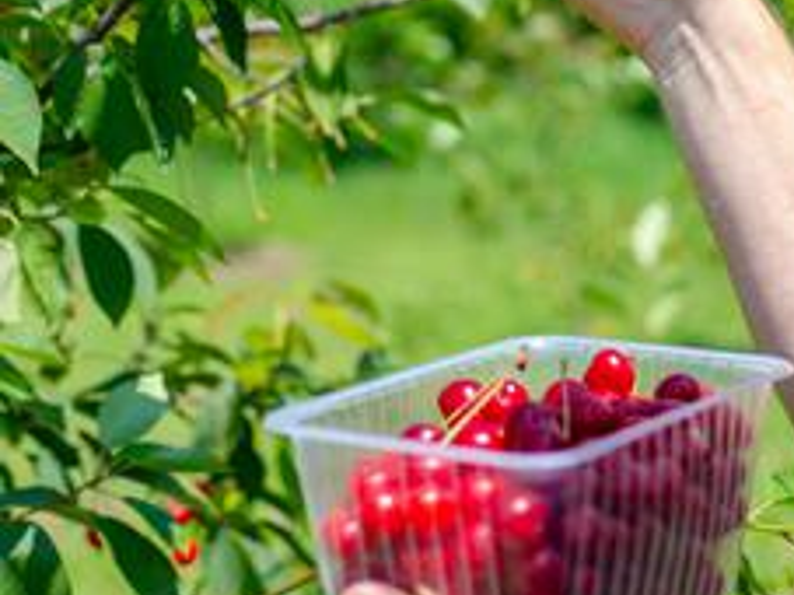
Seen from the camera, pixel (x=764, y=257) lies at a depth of 1314 millimetres.
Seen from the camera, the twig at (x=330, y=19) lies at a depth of 1941 millimetres.
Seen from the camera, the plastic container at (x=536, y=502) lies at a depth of 1119 millimetres.
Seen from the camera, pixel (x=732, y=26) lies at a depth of 1362 millimetres.
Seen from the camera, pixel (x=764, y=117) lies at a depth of 1338 millimetres.
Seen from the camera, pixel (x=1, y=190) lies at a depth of 1623 millimetres.
